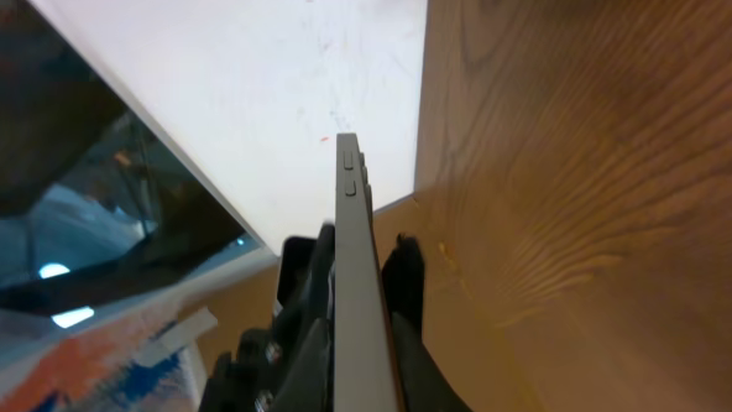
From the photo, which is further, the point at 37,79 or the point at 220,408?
the point at 37,79

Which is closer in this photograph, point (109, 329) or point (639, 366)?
point (639, 366)

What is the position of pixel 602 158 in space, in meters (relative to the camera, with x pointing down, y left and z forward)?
(-0.038, -0.191, 0.328)

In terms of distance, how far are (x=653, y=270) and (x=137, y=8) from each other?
49.6 centimetres

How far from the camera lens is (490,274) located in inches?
27.22

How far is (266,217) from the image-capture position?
0.760 meters

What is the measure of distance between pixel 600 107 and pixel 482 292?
527 millimetres

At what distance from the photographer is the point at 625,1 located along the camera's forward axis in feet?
0.825

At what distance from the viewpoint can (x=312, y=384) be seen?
0.064m

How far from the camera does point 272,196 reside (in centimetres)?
70.2

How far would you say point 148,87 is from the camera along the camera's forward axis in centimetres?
42.8

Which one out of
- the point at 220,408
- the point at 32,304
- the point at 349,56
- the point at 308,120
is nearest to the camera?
the point at 220,408

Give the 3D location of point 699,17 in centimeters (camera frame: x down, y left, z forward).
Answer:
(-10.0, -17.7, 21.8)

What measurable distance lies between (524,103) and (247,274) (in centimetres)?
71.1

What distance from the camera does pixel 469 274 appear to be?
31.73 inches

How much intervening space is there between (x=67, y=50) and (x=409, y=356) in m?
0.508

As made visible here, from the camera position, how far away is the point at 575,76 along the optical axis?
315mm

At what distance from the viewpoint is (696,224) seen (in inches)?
10.83

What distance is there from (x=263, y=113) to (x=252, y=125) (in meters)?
0.025

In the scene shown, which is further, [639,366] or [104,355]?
[104,355]

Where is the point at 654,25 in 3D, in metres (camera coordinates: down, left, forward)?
(-0.107, -0.171, 0.241)

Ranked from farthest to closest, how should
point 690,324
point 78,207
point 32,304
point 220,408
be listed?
1. point 32,304
2. point 78,207
3. point 690,324
4. point 220,408
